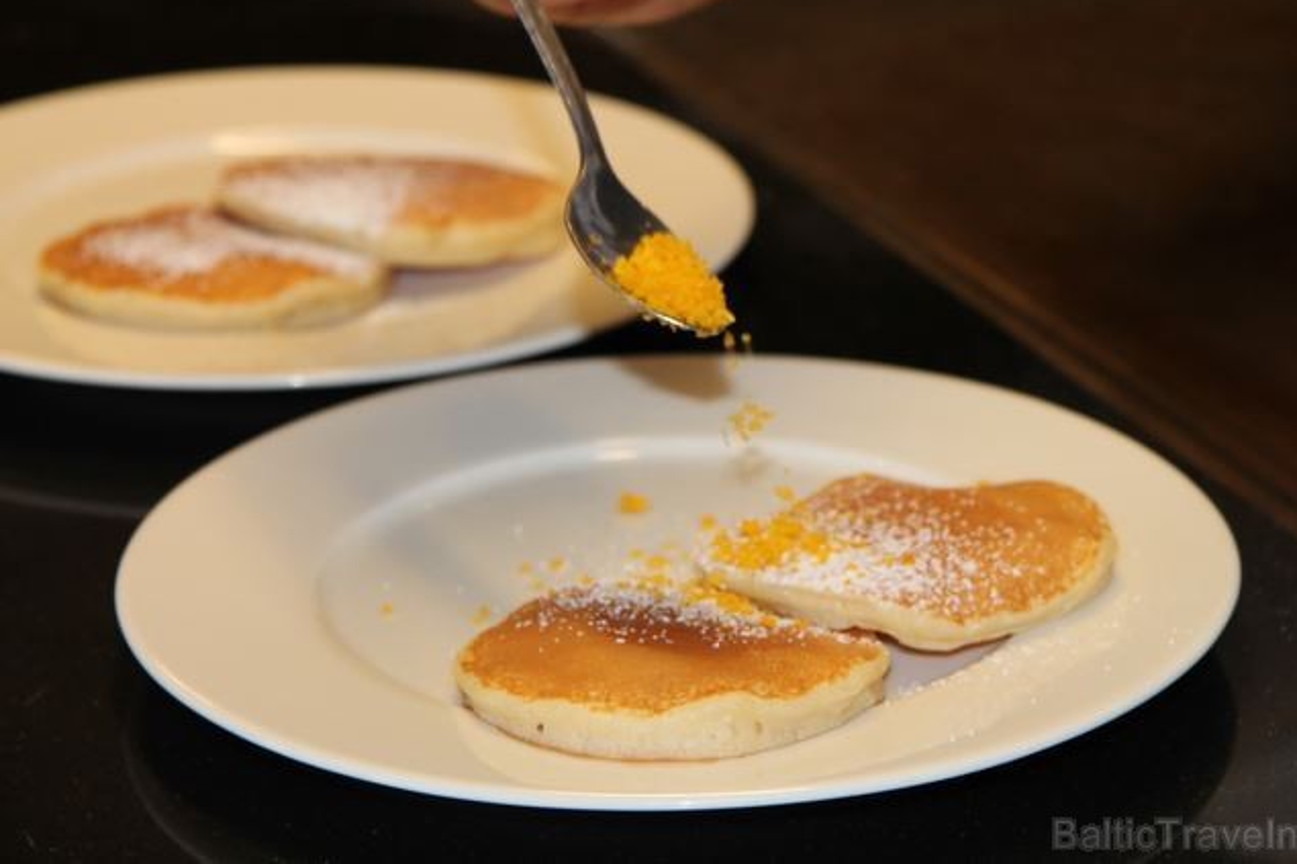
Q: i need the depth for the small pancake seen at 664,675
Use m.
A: The small pancake seen at 664,675 sits about 0.620 m away.
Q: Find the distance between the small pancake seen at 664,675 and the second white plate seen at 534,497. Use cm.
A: Looks like 12.6 cm.
